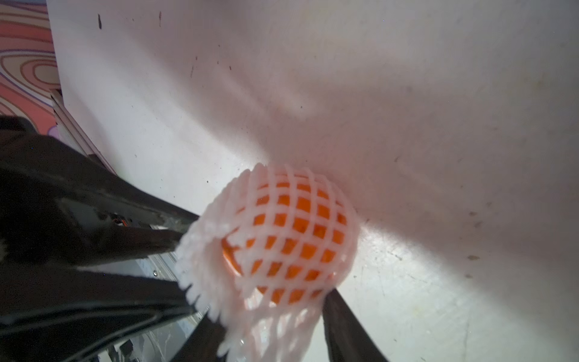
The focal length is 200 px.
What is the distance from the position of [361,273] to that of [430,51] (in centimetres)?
11.6

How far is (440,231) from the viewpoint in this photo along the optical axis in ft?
0.328

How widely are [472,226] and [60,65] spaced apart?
59.2 centimetres

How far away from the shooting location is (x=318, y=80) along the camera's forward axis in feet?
0.373

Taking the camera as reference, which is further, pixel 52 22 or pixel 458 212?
pixel 52 22

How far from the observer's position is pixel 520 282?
88 millimetres

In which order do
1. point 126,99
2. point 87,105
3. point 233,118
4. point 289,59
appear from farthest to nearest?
point 87,105 → point 126,99 → point 233,118 → point 289,59

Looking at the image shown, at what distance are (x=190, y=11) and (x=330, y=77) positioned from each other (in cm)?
12.7

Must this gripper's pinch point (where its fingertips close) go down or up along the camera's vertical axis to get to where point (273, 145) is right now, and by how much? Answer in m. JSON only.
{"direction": "up", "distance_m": 0.074}

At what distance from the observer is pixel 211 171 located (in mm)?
188

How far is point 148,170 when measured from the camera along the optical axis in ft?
0.852

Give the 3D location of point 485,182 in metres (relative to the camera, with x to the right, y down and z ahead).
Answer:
(0.088, 0.001, 0.086)

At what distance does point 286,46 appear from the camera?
0.392ft

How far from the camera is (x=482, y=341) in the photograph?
0.102 meters

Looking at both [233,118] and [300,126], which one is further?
[233,118]

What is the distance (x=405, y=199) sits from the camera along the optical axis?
0.344 ft

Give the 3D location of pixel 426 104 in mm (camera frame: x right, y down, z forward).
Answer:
(66, -32, 90)

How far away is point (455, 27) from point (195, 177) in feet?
0.674

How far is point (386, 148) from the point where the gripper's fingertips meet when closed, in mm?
86

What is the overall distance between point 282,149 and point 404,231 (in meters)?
0.086

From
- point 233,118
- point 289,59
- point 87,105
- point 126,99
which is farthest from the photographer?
point 87,105

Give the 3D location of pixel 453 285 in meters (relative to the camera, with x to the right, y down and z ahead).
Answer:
(0.089, 0.050, 0.103)

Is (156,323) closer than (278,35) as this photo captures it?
Yes

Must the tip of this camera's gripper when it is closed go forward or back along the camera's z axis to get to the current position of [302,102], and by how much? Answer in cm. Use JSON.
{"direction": "forward", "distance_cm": 2.7}

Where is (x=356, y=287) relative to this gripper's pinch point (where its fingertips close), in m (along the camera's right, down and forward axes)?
(0.051, 0.016, 0.039)

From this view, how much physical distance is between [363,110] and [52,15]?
511 mm

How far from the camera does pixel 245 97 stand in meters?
0.145
